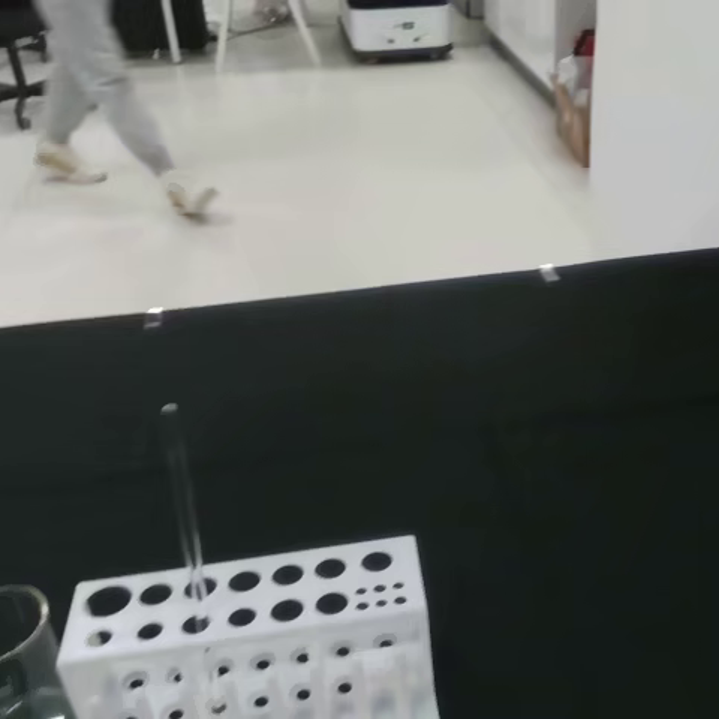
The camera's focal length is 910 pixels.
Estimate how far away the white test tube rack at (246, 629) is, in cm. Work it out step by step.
Actual size ≈ 22.5 cm
Opposite edges: (58, 659), (427, 626)
Size in the image = sqrt((427 - 58)^2 + (659 - 626)^2) = 370 px
Distance = focal length * actual size / size in the image = 910 * 22.5 / 370 = 55.3 cm
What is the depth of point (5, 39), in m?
3.150
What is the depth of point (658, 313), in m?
1.118
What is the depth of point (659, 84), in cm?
161.6
